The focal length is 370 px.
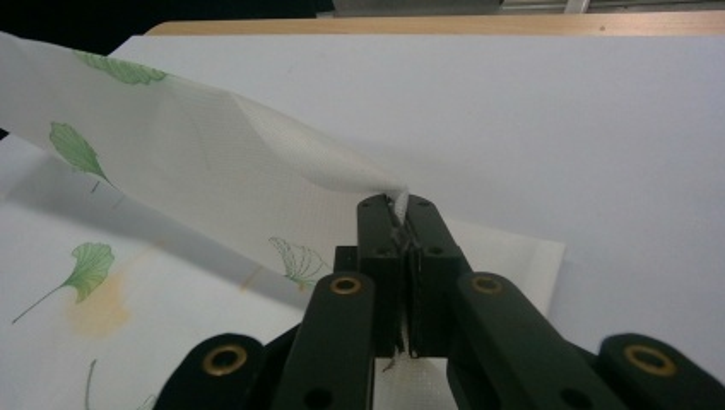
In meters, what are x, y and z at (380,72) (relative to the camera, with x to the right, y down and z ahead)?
(0.013, -0.095, 0.268)

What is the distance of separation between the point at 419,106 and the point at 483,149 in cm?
5.5

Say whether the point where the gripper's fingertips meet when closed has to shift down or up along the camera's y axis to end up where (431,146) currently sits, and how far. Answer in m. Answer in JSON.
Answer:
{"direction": "up", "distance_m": 0.040}

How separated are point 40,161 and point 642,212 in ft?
1.395

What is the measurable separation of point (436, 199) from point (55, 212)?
0.271 metres

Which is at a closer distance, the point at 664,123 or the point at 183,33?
the point at 664,123

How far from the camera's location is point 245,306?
0.179 m

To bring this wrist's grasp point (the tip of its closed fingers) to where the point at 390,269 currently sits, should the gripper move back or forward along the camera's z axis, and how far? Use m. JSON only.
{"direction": "back", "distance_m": 0.032}

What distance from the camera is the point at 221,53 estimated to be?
352mm

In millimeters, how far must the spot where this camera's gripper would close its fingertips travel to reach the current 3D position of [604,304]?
92

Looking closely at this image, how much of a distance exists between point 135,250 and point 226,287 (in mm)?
77

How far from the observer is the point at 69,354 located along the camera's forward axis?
18.8 centimetres

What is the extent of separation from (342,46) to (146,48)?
24.7cm

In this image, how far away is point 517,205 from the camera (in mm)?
174

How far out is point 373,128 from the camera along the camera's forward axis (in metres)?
0.234

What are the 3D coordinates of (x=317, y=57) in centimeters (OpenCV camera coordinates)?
(-3.7, -12.1, 30.4)

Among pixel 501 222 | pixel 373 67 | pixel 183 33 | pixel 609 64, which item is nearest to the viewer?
pixel 501 222

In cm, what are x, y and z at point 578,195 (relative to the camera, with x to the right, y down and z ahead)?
(9.9, -0.4, 16.9)

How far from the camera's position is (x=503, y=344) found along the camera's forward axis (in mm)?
57

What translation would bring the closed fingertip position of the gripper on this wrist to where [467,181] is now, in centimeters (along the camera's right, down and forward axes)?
(4.5, -1.8, 7.7)

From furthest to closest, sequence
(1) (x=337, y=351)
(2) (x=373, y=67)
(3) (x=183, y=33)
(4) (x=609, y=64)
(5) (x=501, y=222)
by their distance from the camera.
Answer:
(3) (x=183, y=33) → (2) (x=373, y=67) → (4) (x=609, y=64) → (5) (x=501, y=222) → (1) (x=337, y=351)

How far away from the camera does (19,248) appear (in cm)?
25.2

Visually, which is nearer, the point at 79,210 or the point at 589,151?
the point at 589,151

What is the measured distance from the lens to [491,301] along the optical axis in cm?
6.7

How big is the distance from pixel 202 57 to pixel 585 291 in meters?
0.369

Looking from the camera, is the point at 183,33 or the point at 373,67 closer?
the point at 373,67

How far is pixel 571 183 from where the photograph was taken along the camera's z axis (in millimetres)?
174
